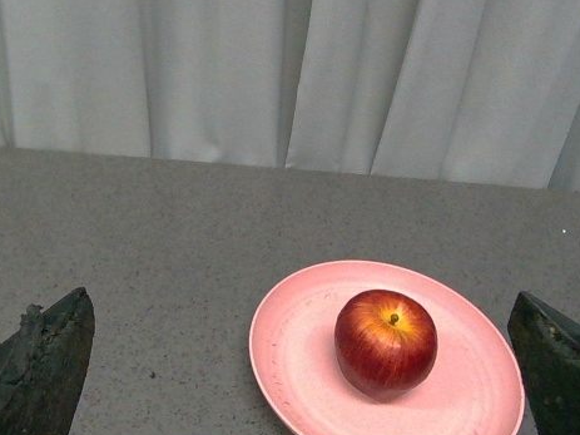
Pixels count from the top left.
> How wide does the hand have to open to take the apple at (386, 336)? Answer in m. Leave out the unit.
0.076
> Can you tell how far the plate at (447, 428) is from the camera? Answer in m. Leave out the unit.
0.386
